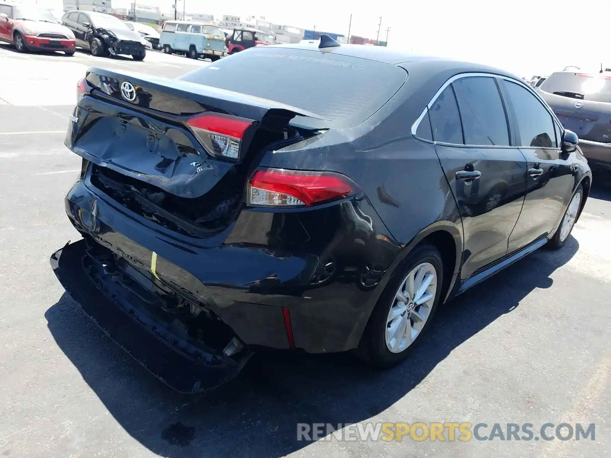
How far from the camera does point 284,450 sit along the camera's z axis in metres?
2.28

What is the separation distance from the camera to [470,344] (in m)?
3.34

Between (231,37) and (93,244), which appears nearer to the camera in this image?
(93,244)

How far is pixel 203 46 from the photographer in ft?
98.3

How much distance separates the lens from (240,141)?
2.10 metres

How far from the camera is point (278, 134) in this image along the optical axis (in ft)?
7.29

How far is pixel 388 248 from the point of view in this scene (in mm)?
2418

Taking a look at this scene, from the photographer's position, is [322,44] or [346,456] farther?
[322,44]

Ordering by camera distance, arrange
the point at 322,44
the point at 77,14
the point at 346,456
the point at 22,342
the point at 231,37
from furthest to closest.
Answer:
the point at 231,37 > the point at 77,14 > the point at 322,44 > the point at 22,342 > the point at 346,456

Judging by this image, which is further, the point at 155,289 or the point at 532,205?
the point at 532,205

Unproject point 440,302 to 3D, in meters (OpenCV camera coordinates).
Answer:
(0.87, 0.48, 3.33)

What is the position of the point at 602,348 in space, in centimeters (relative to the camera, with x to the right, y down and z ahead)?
(200, 80, 348)

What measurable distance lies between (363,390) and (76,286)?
1.69 m

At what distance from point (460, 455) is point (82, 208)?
229 cm

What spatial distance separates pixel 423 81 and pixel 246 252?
1410mm

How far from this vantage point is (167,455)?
2178 millimetres

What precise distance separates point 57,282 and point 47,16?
65.1 ft

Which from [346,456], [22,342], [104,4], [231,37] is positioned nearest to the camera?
[346,456]

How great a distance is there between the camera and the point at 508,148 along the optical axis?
3447 mm

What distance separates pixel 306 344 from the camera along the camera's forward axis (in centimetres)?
236

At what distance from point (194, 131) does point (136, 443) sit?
4.48 feet

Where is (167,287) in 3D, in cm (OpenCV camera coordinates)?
(-65, 28, 243)

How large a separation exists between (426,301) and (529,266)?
2263 mm
